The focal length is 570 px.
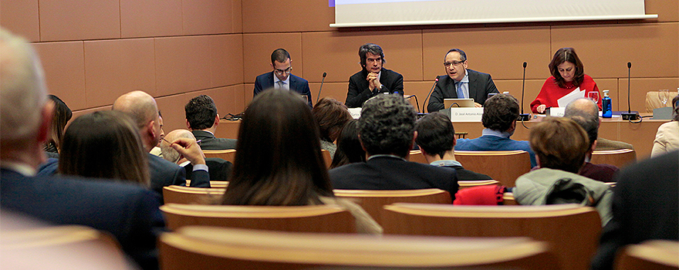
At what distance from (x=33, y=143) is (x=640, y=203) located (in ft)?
4.23

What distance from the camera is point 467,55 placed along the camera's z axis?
291 inches

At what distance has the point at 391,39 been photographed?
760 centimetres

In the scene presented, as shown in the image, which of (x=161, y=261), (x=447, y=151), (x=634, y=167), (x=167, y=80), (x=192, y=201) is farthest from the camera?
(x=167, y=80)

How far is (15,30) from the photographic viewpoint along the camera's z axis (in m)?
4.16

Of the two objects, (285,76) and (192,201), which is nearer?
(192,201)

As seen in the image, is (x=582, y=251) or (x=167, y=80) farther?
(x=167, y=80)

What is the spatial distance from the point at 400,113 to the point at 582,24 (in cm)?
578

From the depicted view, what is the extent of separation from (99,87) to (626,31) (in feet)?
19.7

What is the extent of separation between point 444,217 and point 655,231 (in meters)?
0.47

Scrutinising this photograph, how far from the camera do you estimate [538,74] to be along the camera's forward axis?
7.30 m

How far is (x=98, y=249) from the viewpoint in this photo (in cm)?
91

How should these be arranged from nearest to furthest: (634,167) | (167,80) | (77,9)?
(634,167) < (77,9) < (167,80)

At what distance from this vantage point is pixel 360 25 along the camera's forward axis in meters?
7.52

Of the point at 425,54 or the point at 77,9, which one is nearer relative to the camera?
the point at 77,9

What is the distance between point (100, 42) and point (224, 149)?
234 centimetres

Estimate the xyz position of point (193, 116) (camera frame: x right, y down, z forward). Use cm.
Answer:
(-94, -12, 367)

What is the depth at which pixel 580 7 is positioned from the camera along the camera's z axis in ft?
22.8

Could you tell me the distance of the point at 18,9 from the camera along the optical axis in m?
4.21

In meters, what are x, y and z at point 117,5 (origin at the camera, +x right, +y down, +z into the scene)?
(-2.09, -1.22, 5.40)

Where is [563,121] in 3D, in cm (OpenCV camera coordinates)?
(82, -5, 210)

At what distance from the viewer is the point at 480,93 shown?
18.6ft

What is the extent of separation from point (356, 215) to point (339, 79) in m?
6.45
